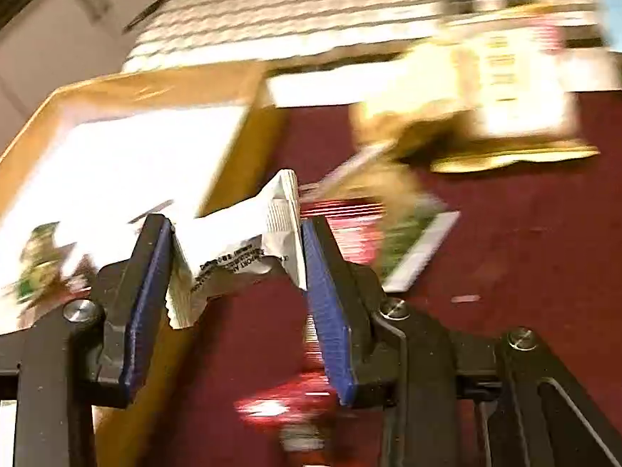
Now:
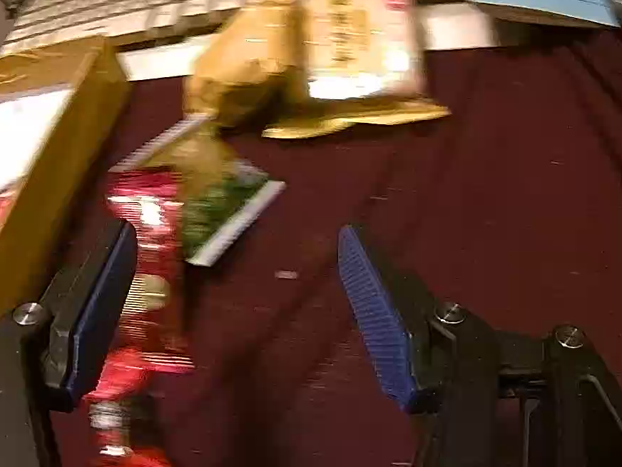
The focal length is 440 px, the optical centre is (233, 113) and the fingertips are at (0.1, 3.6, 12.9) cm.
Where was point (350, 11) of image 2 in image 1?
[508, 54]
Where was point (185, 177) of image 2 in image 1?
[383, 208]
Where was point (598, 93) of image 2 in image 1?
out of view
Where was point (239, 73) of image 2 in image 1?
[420, 109]
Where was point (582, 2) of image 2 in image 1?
out of view
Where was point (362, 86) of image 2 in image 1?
[524, 125]
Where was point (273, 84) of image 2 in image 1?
[449, 121]
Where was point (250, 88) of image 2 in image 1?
[429, 124]
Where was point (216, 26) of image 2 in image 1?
[367, 57]
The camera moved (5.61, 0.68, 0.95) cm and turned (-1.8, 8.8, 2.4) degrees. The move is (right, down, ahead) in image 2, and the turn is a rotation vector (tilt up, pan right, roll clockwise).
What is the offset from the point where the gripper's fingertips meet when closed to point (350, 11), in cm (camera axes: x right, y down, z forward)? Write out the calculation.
In image 1: (508, 54)
Lens distortion: too large to triangulate
Depth by eye: about 21.3 cm
Right of the camera: about 5.9 cm
Down from the camera: about -5.2 cm
Offset = (right, down, depth) - fingertips = (5.9, -5.2, 21.3) - (0.1, 3.6, 12.9) = (5.8, -8.8, 8.4) cm
Between the fingers? no
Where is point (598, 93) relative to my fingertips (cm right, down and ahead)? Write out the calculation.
In image 1: out of view, so can't triangulate
Depth by eye: about 15.1 cm
Right of the camera: about 16.8 cm
Down from the camera: about -1.0 cm
Offset = (right, down, depth) - fingertips = (16.8, -1.0, 15.1) - (0.1, 3.6, 12.9) = (16.7, -4.6, 2.2) cm
Between the fingers? no
